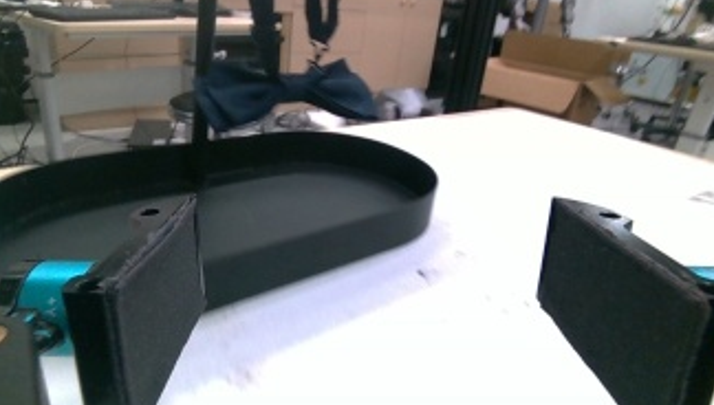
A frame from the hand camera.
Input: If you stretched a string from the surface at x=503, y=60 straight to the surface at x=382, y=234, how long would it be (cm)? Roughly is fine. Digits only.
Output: 239
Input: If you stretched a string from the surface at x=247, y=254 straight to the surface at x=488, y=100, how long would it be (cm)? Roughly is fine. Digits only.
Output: 221
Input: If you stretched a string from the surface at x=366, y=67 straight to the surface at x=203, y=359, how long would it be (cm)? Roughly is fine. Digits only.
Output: 338
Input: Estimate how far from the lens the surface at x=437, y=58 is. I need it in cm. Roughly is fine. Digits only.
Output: 387
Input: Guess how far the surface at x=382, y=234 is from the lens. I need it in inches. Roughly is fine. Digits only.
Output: 11
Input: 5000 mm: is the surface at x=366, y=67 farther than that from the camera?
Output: no
